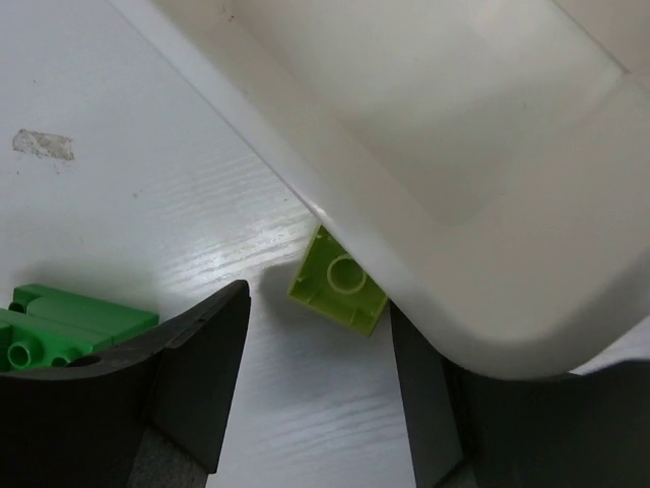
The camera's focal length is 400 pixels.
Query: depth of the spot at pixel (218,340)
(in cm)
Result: I'd say 11.0 centimetres.
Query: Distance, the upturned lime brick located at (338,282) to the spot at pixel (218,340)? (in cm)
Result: My estimate is 5.0 centimetres.
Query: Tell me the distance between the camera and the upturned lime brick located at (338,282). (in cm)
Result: 14.5 centimetres or so.
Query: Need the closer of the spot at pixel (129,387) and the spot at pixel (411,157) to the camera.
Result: Should be the spot at pixel (129,387).
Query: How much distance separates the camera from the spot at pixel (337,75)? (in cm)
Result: The spot at pixel (337,75) sits about 14.3 centimetres away.
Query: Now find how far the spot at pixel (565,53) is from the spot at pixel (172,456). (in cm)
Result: They're about 15.9 centimetres apart.
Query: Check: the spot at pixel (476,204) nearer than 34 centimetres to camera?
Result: yes
